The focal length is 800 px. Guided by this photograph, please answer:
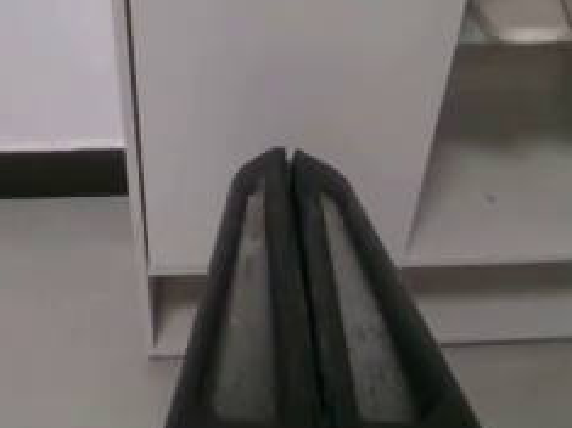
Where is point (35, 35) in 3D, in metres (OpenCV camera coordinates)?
(-0.281, -0.200, 0.875)

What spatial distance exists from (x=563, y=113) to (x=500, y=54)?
0.104 meters

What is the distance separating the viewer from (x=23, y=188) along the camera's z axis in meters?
1.007

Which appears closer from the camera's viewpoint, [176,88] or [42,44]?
[176,88]

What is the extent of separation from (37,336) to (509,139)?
58.1cm

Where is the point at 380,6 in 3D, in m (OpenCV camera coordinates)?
(0.067, -0.151, 0.588)

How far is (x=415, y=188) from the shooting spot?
727 millimetres

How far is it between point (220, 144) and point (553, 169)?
43.9cm

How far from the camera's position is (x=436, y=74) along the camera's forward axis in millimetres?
638

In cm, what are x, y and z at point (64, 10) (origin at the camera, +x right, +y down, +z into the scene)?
(-24.3, -22.2, 85.9)

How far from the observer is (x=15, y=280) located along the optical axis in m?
0.926

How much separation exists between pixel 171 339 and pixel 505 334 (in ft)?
1.221

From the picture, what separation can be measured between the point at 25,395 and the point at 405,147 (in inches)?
18.35

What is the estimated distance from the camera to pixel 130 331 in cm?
89.0

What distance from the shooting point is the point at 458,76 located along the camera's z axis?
98.6 cm

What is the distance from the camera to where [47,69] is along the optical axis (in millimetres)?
907

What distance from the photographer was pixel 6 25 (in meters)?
0.860

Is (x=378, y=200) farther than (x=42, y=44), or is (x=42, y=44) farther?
(x=42, y=44)

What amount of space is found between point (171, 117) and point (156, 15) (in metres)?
0.092

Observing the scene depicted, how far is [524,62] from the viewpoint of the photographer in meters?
0.984
